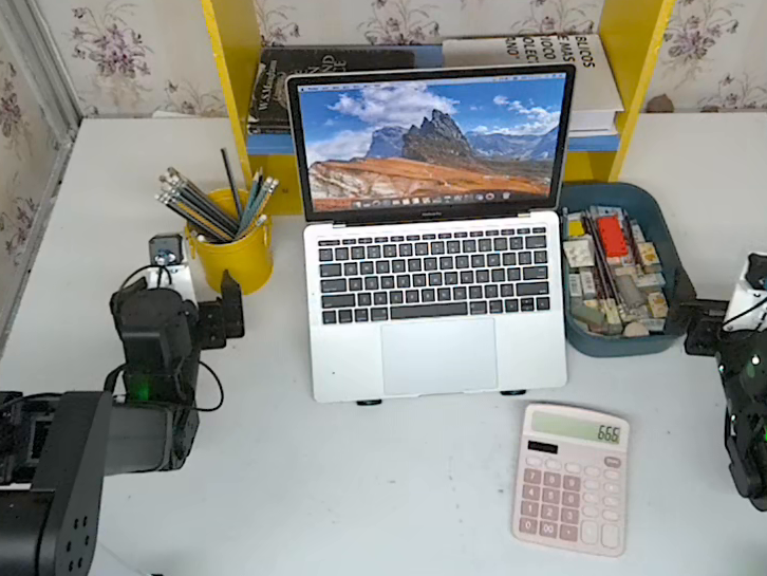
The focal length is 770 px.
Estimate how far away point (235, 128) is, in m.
0.967
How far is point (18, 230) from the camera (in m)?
1.123
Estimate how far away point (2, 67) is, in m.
1.088
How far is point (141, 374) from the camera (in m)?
0.724
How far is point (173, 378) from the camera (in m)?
0.724
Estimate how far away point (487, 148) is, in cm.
85.9
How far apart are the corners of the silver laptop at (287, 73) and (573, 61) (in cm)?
29.3
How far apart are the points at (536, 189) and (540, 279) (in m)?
0.110
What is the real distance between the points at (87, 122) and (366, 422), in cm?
68.4
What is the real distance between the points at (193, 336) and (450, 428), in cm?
31.5
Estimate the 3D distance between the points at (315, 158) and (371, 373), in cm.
26.8
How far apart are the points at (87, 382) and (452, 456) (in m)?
0.405
